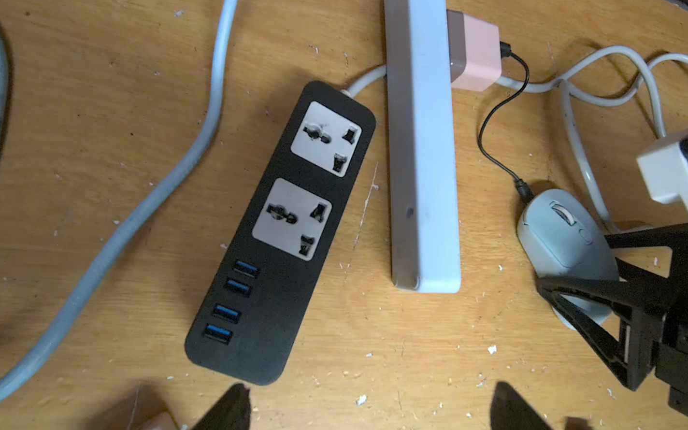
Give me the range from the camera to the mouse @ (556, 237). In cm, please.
roughly 23.4 centimetres
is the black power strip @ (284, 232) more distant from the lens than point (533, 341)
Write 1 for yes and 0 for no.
0
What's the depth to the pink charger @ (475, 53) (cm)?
roughly 21.4 centimetres
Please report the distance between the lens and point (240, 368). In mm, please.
roughly 161 millimetres
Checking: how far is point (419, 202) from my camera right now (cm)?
roughly 18.6 centimetres
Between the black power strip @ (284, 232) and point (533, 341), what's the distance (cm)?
roughly 20.8 centimetres
